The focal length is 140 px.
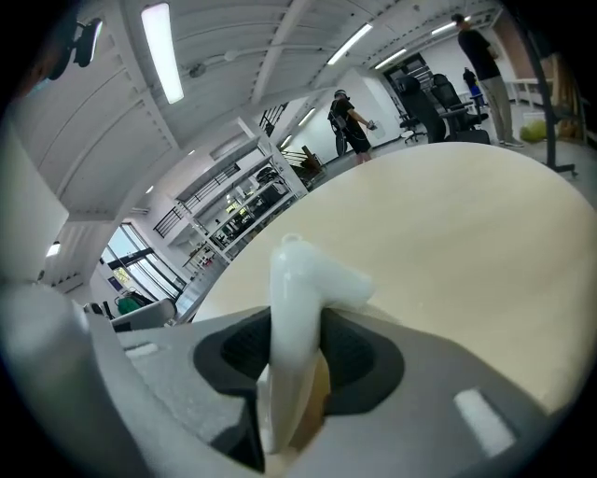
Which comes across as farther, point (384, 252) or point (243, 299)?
point (243, 299)

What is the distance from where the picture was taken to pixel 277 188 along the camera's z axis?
4.945 meters

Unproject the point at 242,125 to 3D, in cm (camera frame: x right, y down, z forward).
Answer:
(-124.5, -244.0, 240.9)

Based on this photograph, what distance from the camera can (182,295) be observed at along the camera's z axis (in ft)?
14.778

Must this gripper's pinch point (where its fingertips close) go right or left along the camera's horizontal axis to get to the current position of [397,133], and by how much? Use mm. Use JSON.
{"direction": "right", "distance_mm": 3091}

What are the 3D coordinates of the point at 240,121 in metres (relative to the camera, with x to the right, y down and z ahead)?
(-1.273, -2.498, 2.345)

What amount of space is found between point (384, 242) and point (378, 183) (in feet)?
0.788

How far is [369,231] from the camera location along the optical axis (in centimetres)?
24.4

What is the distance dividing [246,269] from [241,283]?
2.80 inches

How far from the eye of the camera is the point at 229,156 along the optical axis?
2096mm

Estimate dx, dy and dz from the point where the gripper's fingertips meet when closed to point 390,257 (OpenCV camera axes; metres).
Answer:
(0.133, -0.027, 0.069)

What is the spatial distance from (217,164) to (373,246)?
271.9 cm

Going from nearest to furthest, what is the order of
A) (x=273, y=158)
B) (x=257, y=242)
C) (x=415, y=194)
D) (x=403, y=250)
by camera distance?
(x=403, y=250) < (x=415, y=194) < (x=257, y=242) < (x=273, y=158)

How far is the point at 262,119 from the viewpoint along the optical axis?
5.025 metres

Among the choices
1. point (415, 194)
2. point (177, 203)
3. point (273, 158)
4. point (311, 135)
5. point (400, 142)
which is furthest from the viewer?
point (311, 135)

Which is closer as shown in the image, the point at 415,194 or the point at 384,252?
the point at 384,252

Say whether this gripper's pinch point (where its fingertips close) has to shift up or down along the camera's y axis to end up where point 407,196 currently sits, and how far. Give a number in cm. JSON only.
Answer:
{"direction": "up", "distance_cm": 13.9}

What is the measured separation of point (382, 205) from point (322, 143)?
5.868 meters

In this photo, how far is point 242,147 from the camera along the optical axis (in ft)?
7.106

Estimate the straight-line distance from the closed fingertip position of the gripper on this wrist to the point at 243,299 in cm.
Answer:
29.7

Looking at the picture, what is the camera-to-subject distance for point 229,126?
7.705ft

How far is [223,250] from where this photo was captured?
2.133m

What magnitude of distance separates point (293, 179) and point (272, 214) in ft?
2.735

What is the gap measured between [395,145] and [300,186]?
10.617 ft

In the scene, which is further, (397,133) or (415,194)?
(397,133)

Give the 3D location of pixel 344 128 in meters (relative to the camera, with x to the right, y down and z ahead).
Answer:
(0.753, -1.858, 1.941)

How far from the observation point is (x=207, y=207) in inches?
88.62
